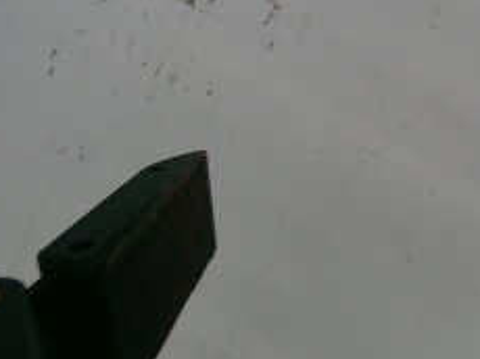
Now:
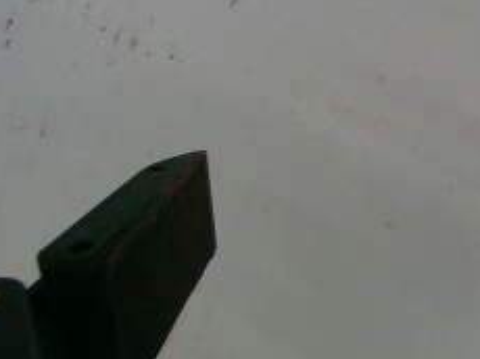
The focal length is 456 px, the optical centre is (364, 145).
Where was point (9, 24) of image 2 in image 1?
[54, 53]
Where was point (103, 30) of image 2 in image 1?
[144, 64]
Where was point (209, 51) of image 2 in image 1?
[245, 90]
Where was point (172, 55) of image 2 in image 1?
[209, 92]
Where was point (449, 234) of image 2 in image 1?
[462, 270]
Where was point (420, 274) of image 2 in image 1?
[434, 305]
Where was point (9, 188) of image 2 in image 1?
[45, 208]
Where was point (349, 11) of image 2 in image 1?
[378, 61]
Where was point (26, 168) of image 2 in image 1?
[63, 189]
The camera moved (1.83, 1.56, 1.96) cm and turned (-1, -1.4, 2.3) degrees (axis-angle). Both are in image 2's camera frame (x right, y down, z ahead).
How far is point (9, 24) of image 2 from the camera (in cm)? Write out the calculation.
Same point in image 1: (54, 53)
Lens distortion: small
With the camera's turn undone = (54, 53) rotated by (1, 1.4, -2.3) degrees = (65, 58)
Shift in x = 65 - 9 = 56 px
Pixels from centre = 65 - 364 = -299 px
Depth = (focal length × move right - pixels from centre × move ahead) / shift = (456 × 1.83 - (-299) × 1.96) / 56 = (834.48 - (-586.04)) / 56 = 1420.52 / 56 = 25.4 cm
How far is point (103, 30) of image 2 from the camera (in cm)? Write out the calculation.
Same point in image 1: (144, 64)
Lens distortion: small
With the camera's turn undone = (144, 64) rotated by (1, 1.4, -2.3) degrees = (154, 65)
Shift in x = 154 - 103 = 51 px
Pixels from centre = 154 - 364 = -210 px
Depth = (focal length × move right - pixels from centre × move ahead) / shift = (456 × 1.83 - (-210) × 1.96) / 51 = (834.48 - (-411.6)) / 51 = 1246.08 / 51 = 24.4 cm
